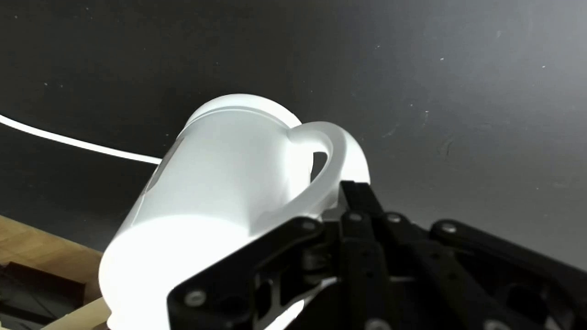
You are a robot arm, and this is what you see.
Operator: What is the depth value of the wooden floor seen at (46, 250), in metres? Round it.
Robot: In this image, the depth of the wooden floor seen at (46, 250) is roughly 1.59 metres.
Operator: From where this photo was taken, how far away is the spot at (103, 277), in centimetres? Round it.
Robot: Relative to the camera, the spot at (103, 277) sits at a depth of 20 centimetres.
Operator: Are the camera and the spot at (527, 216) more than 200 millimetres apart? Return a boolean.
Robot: True
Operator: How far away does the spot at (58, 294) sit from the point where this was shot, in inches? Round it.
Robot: The depth of the spot at (58, 294) is 63 inches.
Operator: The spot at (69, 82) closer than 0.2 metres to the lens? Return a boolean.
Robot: False
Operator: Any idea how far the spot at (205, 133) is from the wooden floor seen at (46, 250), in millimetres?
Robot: Going straight from the spot at (205, 133) to the wooden floor seen at (46, 250) covers 1789 millimetres.
